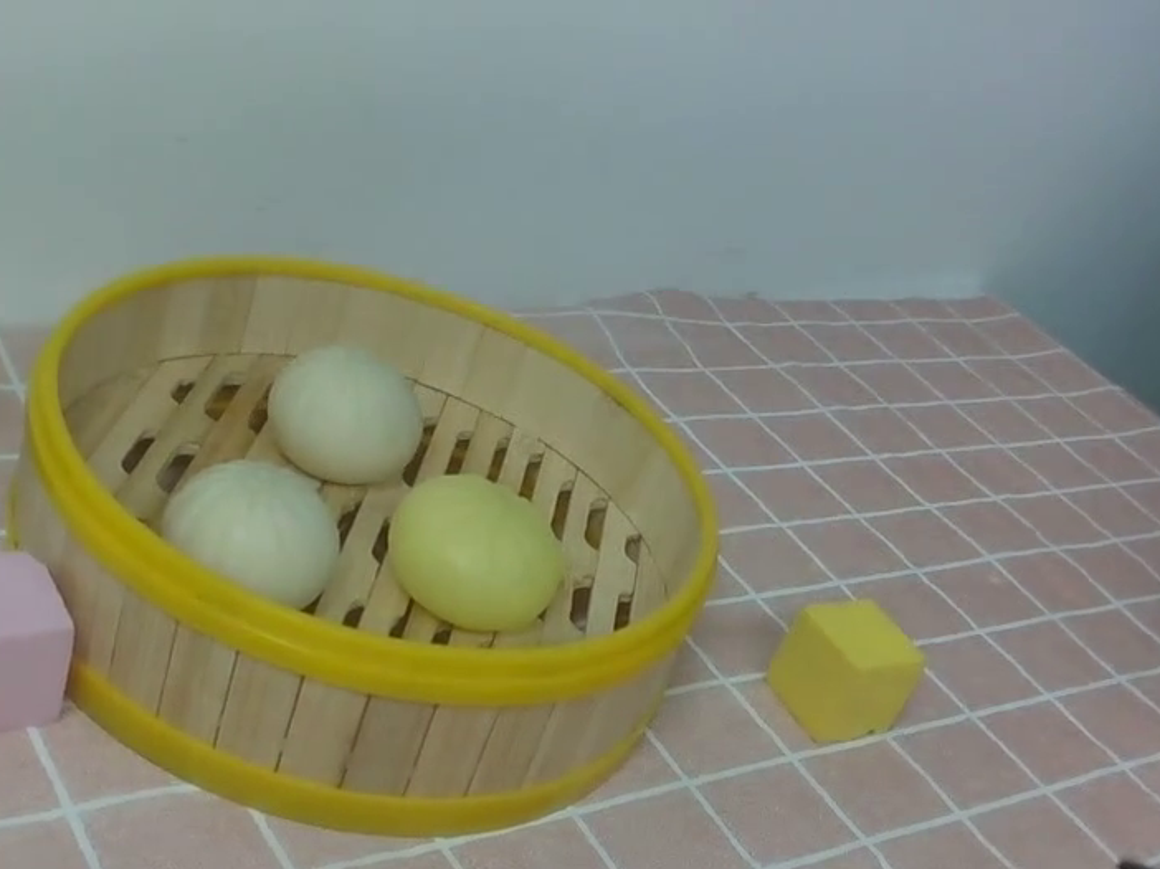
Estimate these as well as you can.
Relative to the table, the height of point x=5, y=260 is 29 millimeters.
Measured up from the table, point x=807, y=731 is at 0 millimeters.
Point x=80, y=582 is 38 millimeters above the table.
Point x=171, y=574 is 61 millimeters above the table.
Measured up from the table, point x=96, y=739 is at 0 millimeters.
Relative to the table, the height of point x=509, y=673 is 60 millimeters.
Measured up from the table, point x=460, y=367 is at 39 millimeters.
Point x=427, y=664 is 61 millimeters above the table.
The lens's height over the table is 304 millimeters.
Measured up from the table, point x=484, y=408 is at 28 millimeters.
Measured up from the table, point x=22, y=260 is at 29 millimeters.
